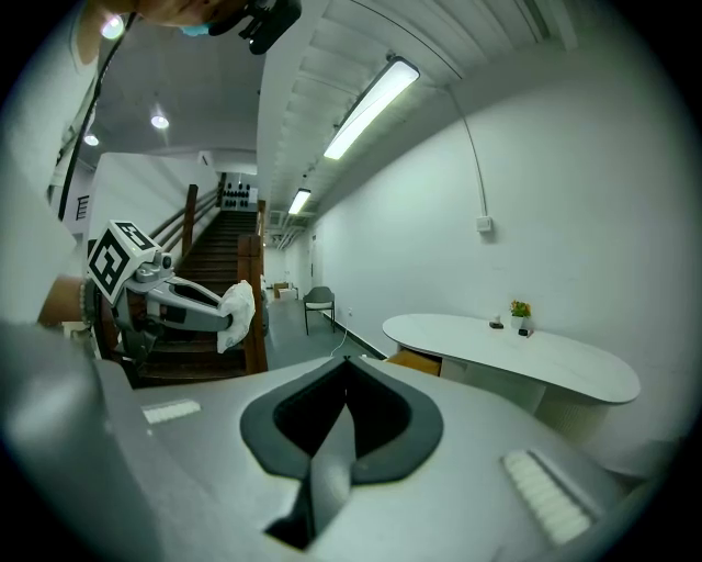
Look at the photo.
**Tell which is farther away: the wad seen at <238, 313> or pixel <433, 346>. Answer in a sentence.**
Pixel <433, 346> is deeper.

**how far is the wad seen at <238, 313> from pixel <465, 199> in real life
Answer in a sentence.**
I'd say 1.31 m.

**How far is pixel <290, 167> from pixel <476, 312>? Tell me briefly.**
About 2.97 m, straight-line.

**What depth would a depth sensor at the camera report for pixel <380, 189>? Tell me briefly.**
Looks like 1.77 m.

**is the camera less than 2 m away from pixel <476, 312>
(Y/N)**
Y

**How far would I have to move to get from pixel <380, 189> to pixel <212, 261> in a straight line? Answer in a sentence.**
I get 3.32 m.

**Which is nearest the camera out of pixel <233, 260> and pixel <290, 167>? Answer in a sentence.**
I'd say pixel <290, 167>.

